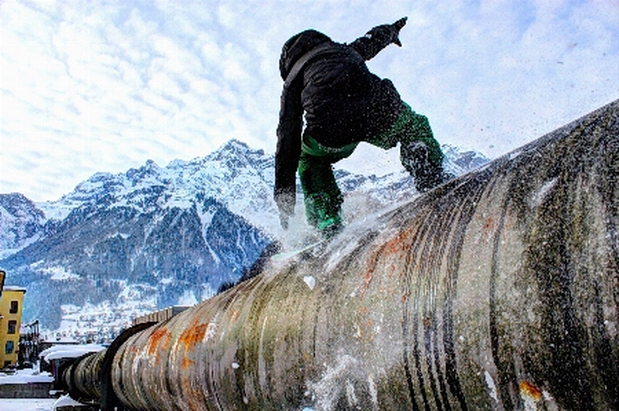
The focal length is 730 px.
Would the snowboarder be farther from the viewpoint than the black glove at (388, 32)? No
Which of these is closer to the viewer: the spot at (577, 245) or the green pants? The spot at (577, 245)
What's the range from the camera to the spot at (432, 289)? 2.00 m
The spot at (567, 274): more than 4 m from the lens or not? No
